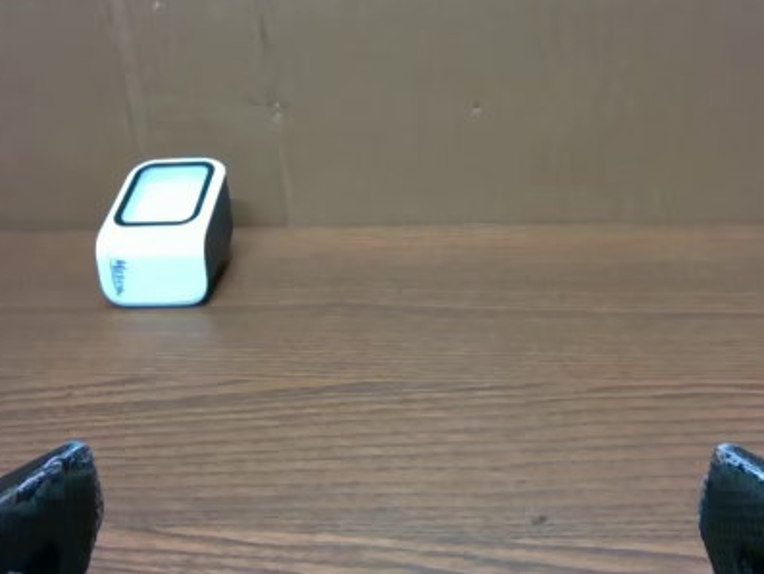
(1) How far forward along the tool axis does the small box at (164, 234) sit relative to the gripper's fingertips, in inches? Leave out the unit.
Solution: 15.2
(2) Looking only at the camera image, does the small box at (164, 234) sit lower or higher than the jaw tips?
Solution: higher
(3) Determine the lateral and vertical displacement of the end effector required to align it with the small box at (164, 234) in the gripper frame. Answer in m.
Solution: left 0.188 and down 0.124
